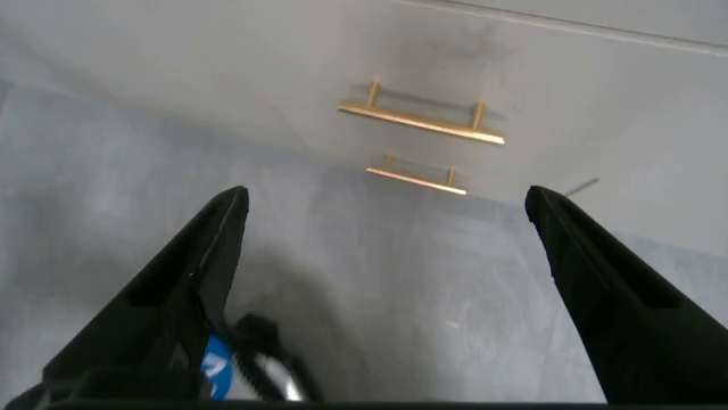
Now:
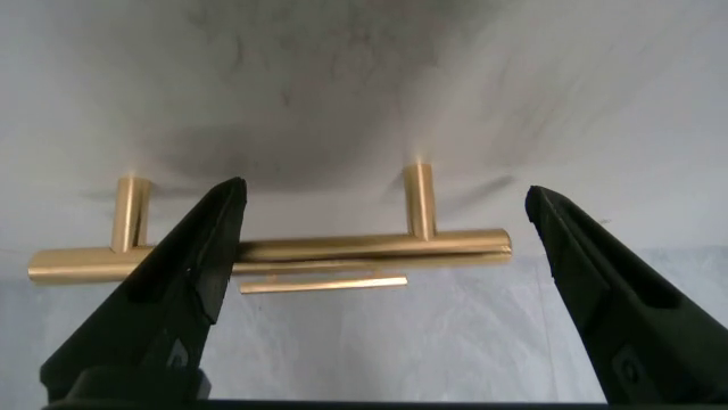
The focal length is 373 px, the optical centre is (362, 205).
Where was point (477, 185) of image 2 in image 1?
[514, 122]
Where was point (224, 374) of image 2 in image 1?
[331, 230]
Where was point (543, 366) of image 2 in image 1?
[547, 302]
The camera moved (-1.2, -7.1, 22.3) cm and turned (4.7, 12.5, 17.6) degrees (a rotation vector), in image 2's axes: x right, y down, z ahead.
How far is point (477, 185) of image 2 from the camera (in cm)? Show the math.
Match in image 1: (514, 122)
Lens distortion: small
Without the rotation = (514, 122) rotated by (-4.7, -12.5, -17.6) degrees = (400, 130)
Shift in x = 400 − 477 = -77 px
Pixels from centre = 400 − 362 = 38 px
Depth = (focal length × move right − pixels from centre × move ahead) / shift = (373 × (-1.2) − 38 × 22.3) / (-77) = (-447.6 − 847.4) / (-77) = -1295 / (-77) = 16.8 cm
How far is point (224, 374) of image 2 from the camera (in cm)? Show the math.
Match in image 1: (331, 230)
Lens distortion: small
Without the rotation = (331, 230) rotated by (-4.7, -12.5, -17.6) degrees = (261, 284)
Shift in y = 284 − 374 = -90 px
Pixels from centre = 284 − 205 = 79 px
Depth = (focal length × move down − pixels from centre × move ahead) / shift = (373 × (-7.1) − 79 × 22.3) / (-90) = (-2648.3 − 1761.7) / (-90) = -4410 / (-90) = 49.0 cm
